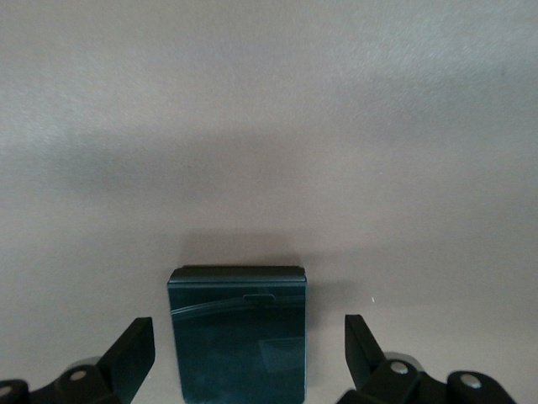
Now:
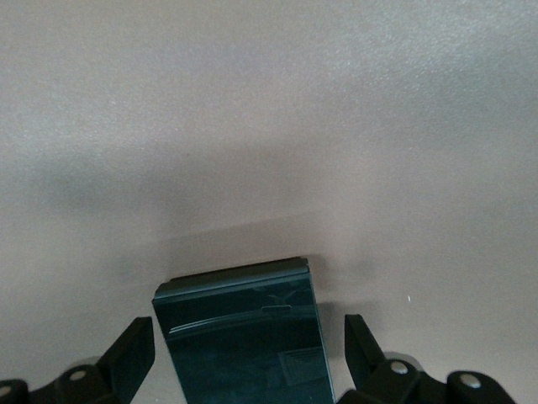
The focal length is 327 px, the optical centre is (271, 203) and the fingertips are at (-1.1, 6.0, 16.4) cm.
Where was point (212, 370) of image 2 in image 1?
[207, 350]
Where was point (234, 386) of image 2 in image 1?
[223, 368]
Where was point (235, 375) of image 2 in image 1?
[225, 359]
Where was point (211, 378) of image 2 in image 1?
[205, 356]
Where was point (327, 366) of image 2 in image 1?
[305, 356]
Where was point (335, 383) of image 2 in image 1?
[308, 371]
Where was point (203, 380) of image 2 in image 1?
[198, 358]
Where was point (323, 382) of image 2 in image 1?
[299, 371]
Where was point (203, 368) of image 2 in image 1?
[200, 346]
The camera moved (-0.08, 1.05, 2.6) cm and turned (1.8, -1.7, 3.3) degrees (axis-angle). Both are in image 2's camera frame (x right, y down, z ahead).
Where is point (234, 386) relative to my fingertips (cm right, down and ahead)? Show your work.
Match in image 1: (223, 368)
Lens distortion: small
Corrected for the turn = (223, 368) rotated by (-1.8, 1.7, -3.3) degrees = (242, 383)
Shift in x = 242 - 234 = 8 px, too small to triangulate
Depth ~ 14.6 cm
Right of the camera = (x - centre x) * depth / focal length = (234 - 271) * 14.6 / 327 = -1.7 cm
Down from the camera = (y - centre y) * depth / focal length = (386 - 203) * 14.6 / 327 = 8.2 cm
Offset = (right, down, depth) - fingertips = (-1.7, 8.2, 14.6) - (-1.1, 6.0, 16.4) = (-0.6, 2.2, -1.8) cm
Between the fingers? no
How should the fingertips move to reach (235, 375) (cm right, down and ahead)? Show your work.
Match in image 1: (225, 359)
Lens distortion: small
Corrected for the turn = (225, 359) rotated by (-1.8, 1.7, -3.3) degrees = (244, 373)
Shift in x = 244 - 235 = 9 px, too small to triangulate
Depth ~ 14.5 cm
Right of the camera = (x - centre x) * depth / focal length = (235 - 271) * 14.5 / 327 = -1.6 cm
Down from the camera = (y - centre y) * depth / focal length = (375 - 203) * 14.5 / 327 = 7.6 cm
Offset = (right, down, depth) - fingertips = (-1.6, 7.6, 14.5) - (-1.1, 6.0, 16.4) = (-0.5, 1.6, -1.9) cm
Between the fingers? maybe
